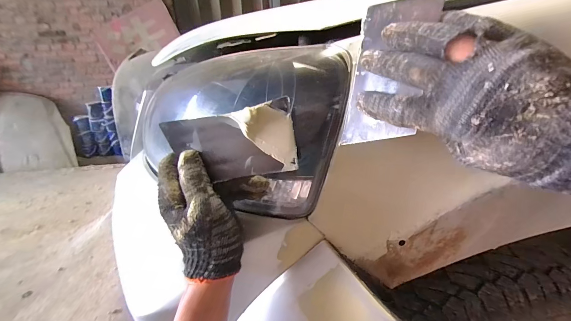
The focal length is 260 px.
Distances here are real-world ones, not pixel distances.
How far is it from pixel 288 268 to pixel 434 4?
29.1 centimetres

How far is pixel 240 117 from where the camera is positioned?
0.247 metres

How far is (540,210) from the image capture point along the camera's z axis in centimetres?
28.7

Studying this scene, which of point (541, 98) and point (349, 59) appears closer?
point (541, 98)

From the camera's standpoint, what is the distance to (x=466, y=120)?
0.167 meters

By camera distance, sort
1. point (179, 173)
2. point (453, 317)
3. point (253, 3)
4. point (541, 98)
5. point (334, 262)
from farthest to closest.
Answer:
point (253, 3) → point (453, 317) → point (334, 262) → point (179, 173) → point (541, 98)

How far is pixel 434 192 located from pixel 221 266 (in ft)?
0.750

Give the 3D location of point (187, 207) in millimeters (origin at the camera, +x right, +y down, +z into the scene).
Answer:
(-88, 42, 231)

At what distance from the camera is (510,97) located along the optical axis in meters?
0.157

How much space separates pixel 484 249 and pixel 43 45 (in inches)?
77.36

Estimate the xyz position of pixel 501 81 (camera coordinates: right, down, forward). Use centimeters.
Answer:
(13.5, -4.9, 16.0)

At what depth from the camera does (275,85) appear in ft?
0.936

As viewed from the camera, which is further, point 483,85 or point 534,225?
point 534,225

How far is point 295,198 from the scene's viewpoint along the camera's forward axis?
0.955 feet

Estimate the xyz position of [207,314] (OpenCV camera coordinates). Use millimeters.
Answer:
(-73, 144, 240)

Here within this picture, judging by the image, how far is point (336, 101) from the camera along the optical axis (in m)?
0.265

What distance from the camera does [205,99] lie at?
40.6 centimetres

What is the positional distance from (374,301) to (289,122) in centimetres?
20.0

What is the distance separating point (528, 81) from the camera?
157 mm

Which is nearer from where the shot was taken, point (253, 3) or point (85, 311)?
point (85, 311)

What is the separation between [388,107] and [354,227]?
138 mm

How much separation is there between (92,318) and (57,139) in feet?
4.199

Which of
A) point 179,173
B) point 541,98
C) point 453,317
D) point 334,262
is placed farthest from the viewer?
point 453,317
